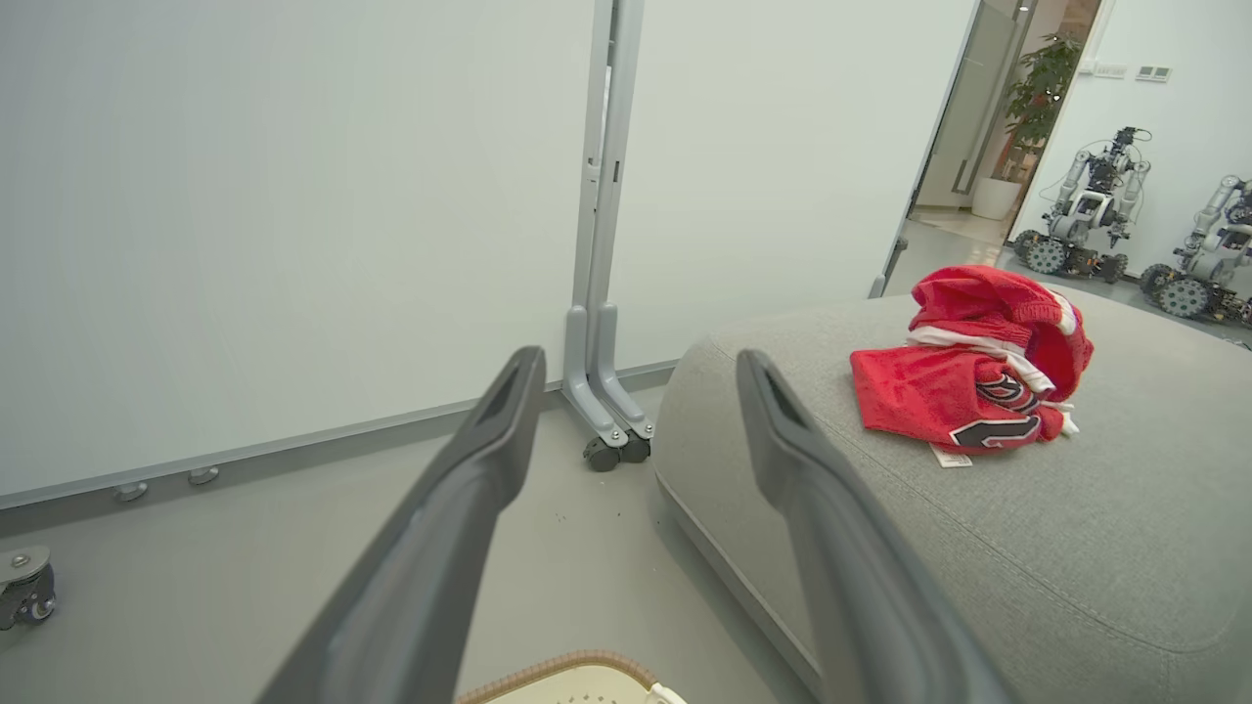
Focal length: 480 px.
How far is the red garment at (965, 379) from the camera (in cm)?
42.6
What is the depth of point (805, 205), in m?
1.11
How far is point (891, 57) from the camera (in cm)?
106.5
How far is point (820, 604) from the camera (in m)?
0.07
